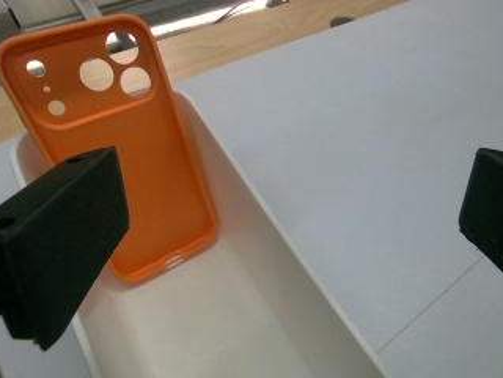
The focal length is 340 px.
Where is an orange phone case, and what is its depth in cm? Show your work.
Location: (84, 114)
Edges: (61, 27), (178, 262)
Span in the image = √((178 - 61)² + (262 - 27)²) = 263 px
True span ≈ 15.4 cm
Depth = focal length × true span / span in the image = 340 × 15.4 / 263 = 19.9 cm
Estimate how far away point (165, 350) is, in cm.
21.0
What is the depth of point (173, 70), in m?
0.383
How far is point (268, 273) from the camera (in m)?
0.205
